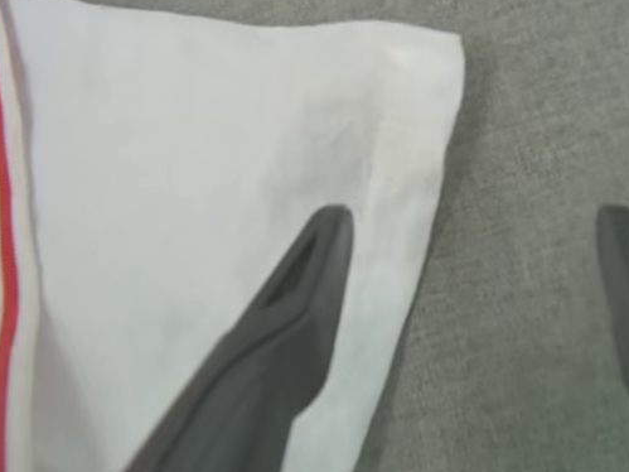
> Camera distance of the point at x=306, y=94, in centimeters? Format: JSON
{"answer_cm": 14.7}
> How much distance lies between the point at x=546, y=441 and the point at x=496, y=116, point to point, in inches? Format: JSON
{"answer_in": 2.9}
